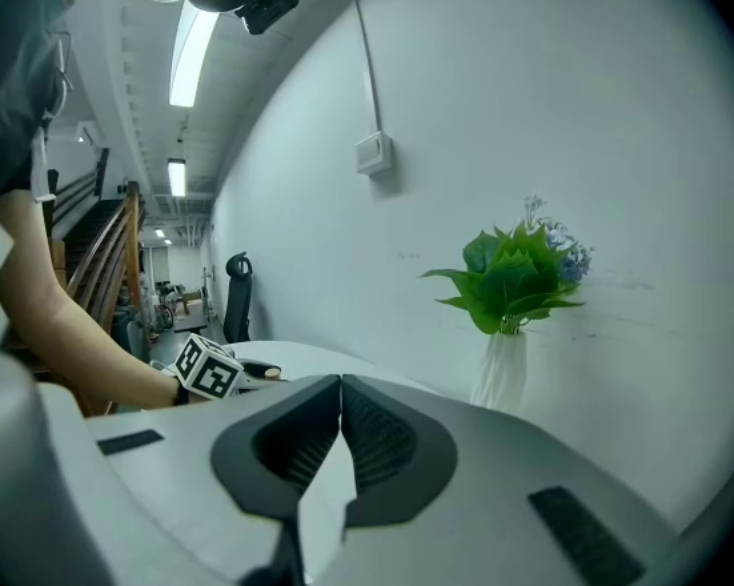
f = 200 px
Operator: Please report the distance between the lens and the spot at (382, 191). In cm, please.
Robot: 47.8 centimetres
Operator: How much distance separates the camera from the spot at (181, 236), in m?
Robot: 2.834 metres
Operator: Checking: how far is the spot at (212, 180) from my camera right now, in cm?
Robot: 240.4 centimetres
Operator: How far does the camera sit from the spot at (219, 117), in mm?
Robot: 1245 millimetres
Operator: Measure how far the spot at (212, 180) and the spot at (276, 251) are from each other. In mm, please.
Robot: 2899 millimetres
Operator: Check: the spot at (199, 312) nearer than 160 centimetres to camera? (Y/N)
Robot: N
